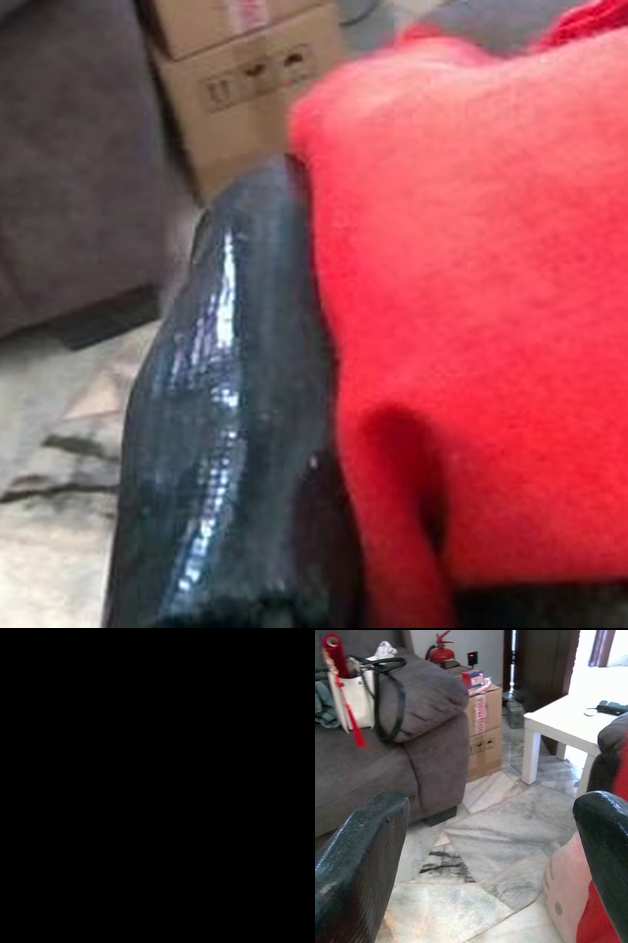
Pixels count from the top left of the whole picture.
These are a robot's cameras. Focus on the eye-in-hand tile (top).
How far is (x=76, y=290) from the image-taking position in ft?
3.220

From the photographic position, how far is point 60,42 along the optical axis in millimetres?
806

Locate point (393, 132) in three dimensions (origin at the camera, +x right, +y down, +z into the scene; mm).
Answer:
(5, -13, 64)

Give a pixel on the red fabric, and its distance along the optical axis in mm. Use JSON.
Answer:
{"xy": [592, 321], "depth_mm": 57}

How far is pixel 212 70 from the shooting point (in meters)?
1.057

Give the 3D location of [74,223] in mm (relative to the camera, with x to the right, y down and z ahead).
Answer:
(-245, -92, 926)

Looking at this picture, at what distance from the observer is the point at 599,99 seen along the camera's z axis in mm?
60

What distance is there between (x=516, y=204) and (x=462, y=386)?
0.039 ft

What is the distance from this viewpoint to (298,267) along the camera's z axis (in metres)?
0.065

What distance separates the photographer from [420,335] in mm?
58

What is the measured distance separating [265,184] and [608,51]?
27mm

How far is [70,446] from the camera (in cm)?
98.6

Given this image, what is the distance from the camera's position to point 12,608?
881 mm

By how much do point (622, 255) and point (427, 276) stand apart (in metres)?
0.012
